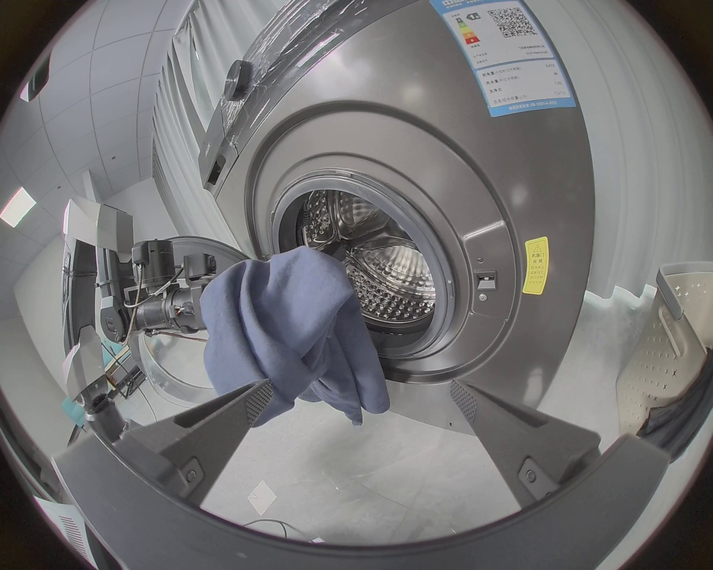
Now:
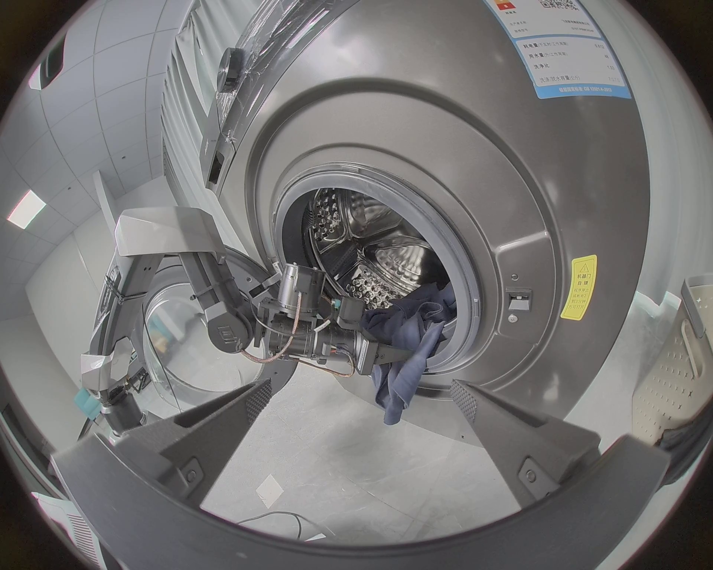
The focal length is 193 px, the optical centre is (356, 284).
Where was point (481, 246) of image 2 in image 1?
[451, 236]
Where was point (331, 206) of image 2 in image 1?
[321, 209]
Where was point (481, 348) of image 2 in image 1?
[458, 328]
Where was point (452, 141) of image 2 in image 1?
[425, 152]
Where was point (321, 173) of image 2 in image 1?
[317, 177]
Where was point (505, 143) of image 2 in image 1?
[466, 153]
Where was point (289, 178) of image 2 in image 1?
[288, 181]
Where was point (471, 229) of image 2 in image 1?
[442, 222]
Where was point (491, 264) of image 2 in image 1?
[460, 250]
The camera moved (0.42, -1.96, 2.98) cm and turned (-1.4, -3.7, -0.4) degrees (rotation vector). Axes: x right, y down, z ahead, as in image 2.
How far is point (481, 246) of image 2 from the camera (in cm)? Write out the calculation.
In image 1: (451, 236)
Lens distortion: too large to triangulate
Depth by eye ≈ 13.1 cm
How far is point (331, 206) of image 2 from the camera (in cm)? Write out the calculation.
In image 1: (321, 209)
Lens distortion: small
Without the rotation = (321, 209) rotated by (1.4, 3.7, 0.4) degrees = (334, 204)
Parallax in x = 334 - 331 = 3 px, too small to triangulate
Depth by eye ≈ 54.0 cm
